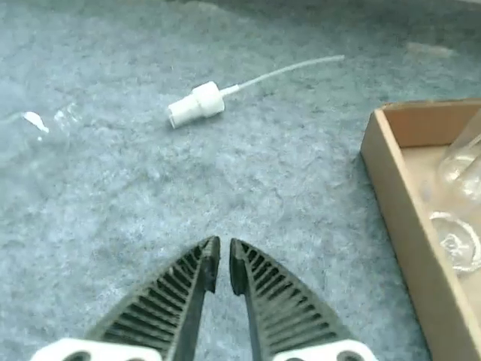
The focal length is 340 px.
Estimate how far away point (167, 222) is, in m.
0.210
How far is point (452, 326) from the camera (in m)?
0.145
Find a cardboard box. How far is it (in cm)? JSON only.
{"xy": [408, 135], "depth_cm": 22.7}
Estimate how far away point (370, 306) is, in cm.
18.0
